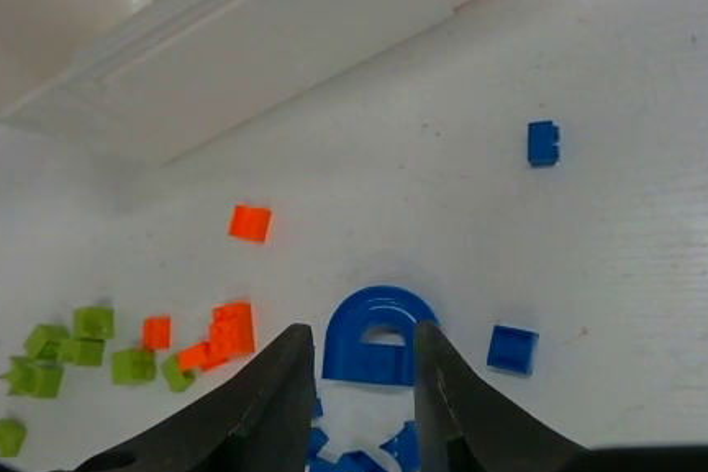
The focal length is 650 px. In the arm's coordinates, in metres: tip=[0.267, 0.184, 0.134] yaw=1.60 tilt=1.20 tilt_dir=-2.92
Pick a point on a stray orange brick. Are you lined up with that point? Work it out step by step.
Stray orange brick: at (248, 223)
Going straight down, the gripper lands at: (508, 376)
Gap right in the picture ≈ -0.120 m
Gap up in the picture ≈ 0.078 m
Picture right, in the arm's axes = (cos(yaw), sin(yaw)) = (cos(1.60), sin(1.60)) = (-0.029, 1.000)
Picture up, in the arm's axes = (-sin(yaw), cos(yaw)) = (-1.000, -0.029)
Move = gap right · picture right + gap up · picture up = -0.120 · (-0.029, 1.000) + 0.078 · (-1.000, -0.029) = (-0.075, -0.122) m
New position = tip + move = (0.267, 0.184) + (-0.075, -0.122) = (0.192, 0.062) m
Distance to move = √((-0.075)² + (-0.122)²) = 0.143 m
Lined up (within 0.02 m)? 0.143 ≥ 0.02, so no
